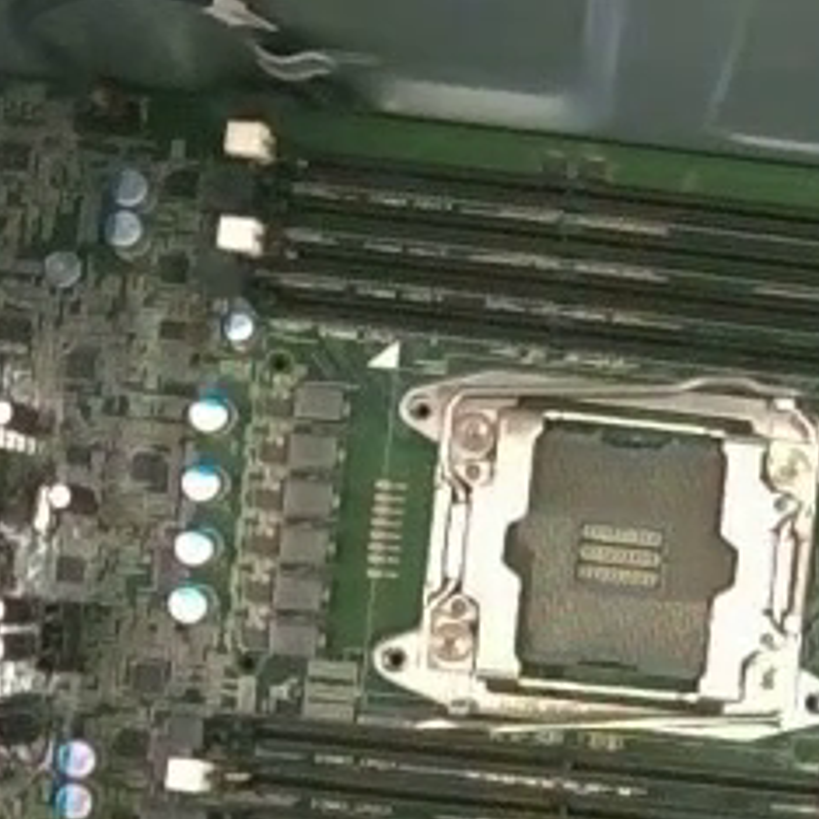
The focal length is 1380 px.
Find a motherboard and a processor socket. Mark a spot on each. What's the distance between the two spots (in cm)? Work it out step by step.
Motherboard: at (470, 568), depth ≈ 30.5 cm
Processor socket: at (617, 533), depth ≈ 31.0 cm
Gap across the image ≈ 3.3 cm
Depth gap = 31.0 − 30.5 = 0.5 cm
Distance = √(gap across the image² + depth gap²) = √(3.3² + 0.5²) = 3.3 cm
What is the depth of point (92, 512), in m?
0.309
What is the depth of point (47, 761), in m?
0.310
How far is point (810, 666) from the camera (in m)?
0.314
